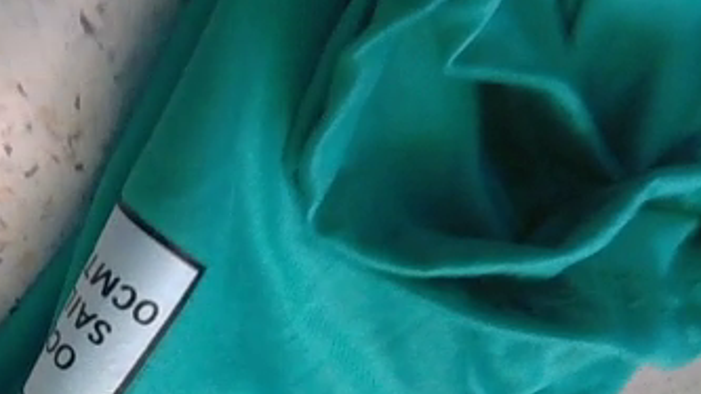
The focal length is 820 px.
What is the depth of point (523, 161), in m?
0.166
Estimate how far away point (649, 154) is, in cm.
19.4
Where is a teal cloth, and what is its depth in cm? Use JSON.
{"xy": [554, 102], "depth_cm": 14.8}
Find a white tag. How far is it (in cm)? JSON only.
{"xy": [133, 285], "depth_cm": 12.6}
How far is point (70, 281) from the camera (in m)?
0.134
